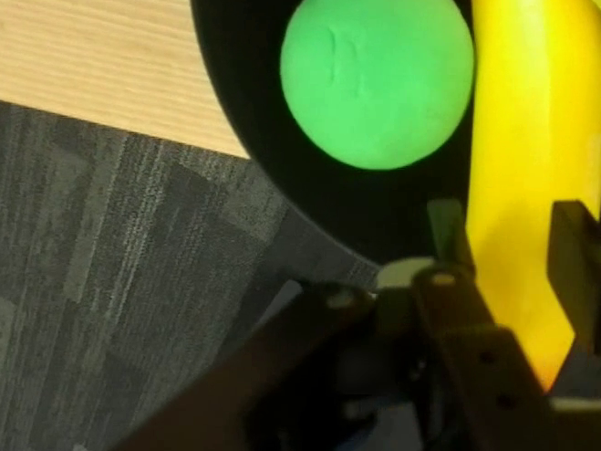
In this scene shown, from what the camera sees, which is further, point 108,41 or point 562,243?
point 108,41

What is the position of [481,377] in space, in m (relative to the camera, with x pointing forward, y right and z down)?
(0.091, 0.025, 0.022)

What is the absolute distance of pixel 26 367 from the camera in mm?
1753

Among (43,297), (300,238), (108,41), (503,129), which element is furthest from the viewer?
(43,297)

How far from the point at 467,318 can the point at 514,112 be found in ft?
0.278

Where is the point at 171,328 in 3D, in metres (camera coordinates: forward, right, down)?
(1.508, -0.269, 0.221)

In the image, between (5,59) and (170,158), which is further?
(170,158)

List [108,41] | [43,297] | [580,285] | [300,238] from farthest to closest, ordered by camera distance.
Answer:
[43,297], [300,238], [108,41], [580,285]

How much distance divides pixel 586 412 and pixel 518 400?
0.014 meters

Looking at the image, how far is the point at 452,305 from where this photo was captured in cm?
11.9

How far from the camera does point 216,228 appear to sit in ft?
4.416

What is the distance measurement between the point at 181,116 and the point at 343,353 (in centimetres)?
19.6

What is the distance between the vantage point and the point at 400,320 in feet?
0.407

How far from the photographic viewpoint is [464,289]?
0.407ft

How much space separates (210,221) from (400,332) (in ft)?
4.054

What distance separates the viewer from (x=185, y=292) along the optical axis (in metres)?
1.447

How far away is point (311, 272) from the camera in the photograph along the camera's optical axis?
1.303m

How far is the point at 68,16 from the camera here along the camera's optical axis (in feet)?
0.962

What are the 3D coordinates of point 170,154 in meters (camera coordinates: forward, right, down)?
(1.316, -0.239, -0.133)

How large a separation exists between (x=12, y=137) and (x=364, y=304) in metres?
1.455

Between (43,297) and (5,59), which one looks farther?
(43,297)

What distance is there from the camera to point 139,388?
1.634m

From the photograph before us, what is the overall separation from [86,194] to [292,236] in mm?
444
